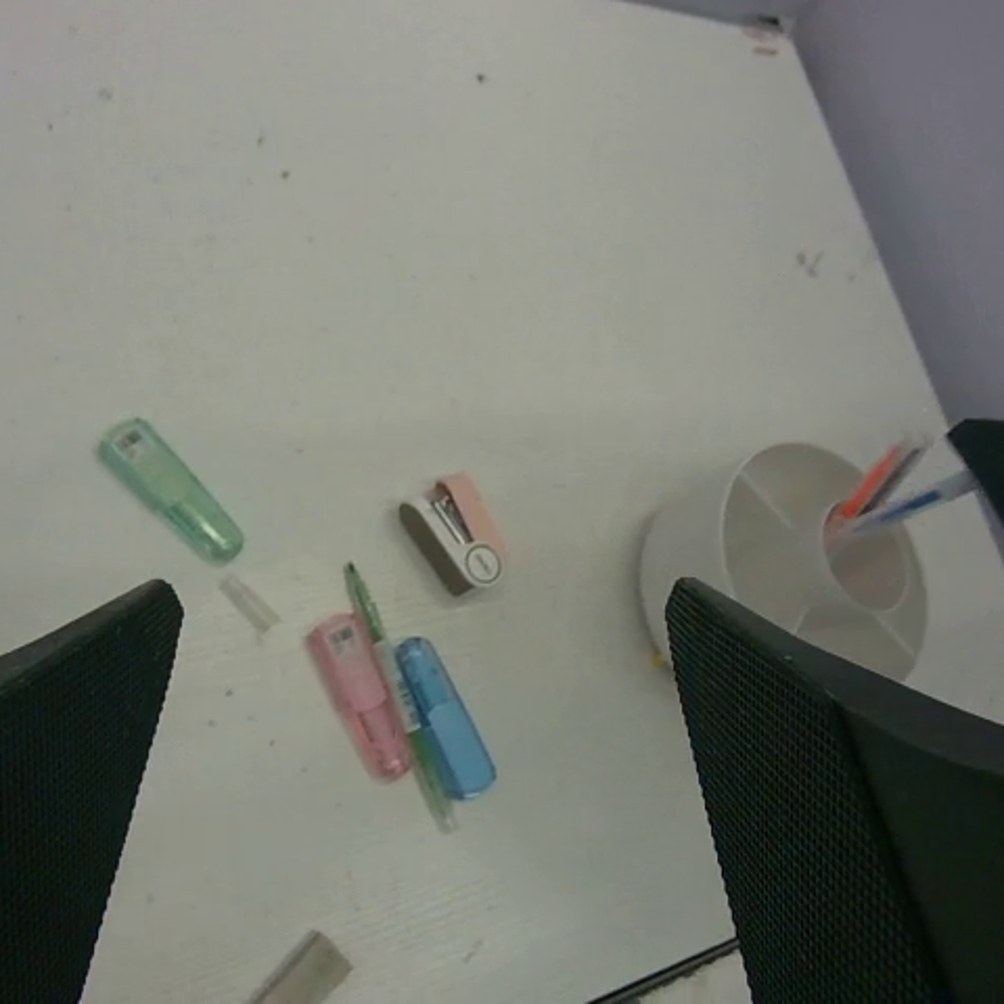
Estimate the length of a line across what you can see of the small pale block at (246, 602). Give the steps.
Physical size: about 3.4 cm
Opposite edges: (222, 578), (271, 627)
Apparent size = sqrt((271 - 222)^2 + (627 - 578)^2) = 69 px
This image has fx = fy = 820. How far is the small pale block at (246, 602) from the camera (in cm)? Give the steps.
Depth = focal length * physical size / apparent size = 820 * 3.4 / 69 = 40.4 cm
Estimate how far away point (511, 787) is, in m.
0.430
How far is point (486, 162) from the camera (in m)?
0.568
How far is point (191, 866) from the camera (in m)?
0.359
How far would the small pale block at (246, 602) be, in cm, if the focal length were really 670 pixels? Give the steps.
Depth = focal length * physical size / apparent size = 670 * 3.4 / 69 = 33.0 cm
